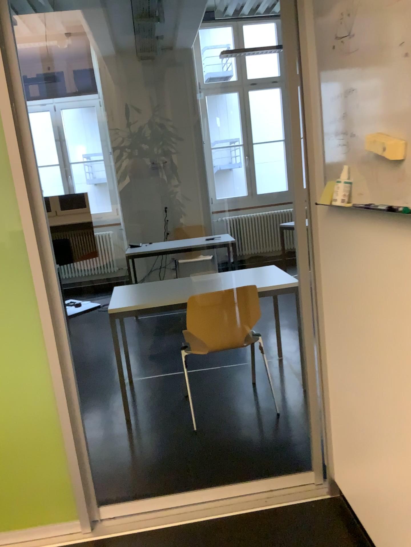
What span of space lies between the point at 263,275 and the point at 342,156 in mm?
1539

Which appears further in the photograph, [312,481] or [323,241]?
[312,481]

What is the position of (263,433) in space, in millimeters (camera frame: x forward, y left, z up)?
(2529, -326, -923)

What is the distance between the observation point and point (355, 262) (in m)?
1.50

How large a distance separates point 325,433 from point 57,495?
118 centimetres

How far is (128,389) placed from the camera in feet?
10.6

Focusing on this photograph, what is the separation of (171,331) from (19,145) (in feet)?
10.1

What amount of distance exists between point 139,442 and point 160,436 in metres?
0.13

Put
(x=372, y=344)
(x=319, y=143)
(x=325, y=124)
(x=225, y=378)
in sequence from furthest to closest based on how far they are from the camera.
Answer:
(x=225, y=378) → (x=319, y=143) → (x=325, y=124) → (x=372, y=344)

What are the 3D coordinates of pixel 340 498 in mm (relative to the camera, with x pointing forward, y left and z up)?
(1938, -577, -980)

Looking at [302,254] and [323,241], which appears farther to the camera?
[302,254]

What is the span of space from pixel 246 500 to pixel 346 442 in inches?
21.7

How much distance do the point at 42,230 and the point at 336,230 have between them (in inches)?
42.9

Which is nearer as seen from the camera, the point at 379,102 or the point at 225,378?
the point at 379,102

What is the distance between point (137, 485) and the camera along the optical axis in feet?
7.17

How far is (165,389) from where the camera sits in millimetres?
3201

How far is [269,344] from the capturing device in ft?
11.7

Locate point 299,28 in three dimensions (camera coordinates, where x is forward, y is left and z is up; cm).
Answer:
(164, -34, 86)

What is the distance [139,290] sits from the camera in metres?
2.98

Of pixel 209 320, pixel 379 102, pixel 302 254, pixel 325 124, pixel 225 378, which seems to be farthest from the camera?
pixel 225 378

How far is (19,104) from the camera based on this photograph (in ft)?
5.45

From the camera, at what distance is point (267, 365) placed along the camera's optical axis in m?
3.38

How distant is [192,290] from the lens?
2914 mm
